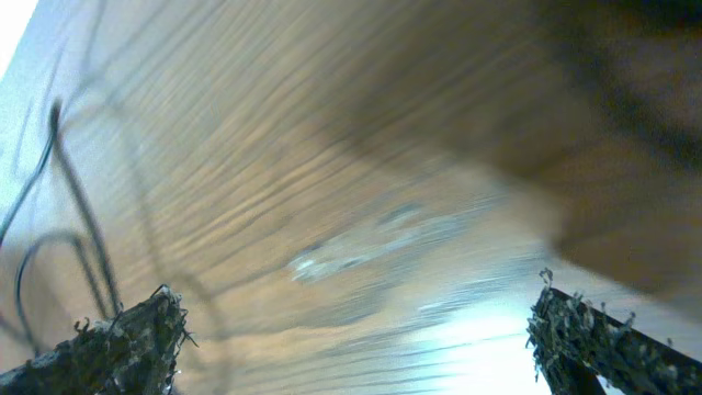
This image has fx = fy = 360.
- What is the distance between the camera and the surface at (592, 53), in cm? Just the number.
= 10.7
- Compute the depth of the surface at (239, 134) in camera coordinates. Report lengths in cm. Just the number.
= 19.3
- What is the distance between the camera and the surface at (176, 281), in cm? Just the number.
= 23.7
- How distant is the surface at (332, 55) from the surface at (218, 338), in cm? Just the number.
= 17.7
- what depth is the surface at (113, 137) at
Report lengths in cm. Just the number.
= 26.6
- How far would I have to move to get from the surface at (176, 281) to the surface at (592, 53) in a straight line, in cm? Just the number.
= 25.1
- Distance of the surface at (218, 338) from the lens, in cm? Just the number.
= 21.7
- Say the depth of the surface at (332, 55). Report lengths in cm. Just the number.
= 15.7
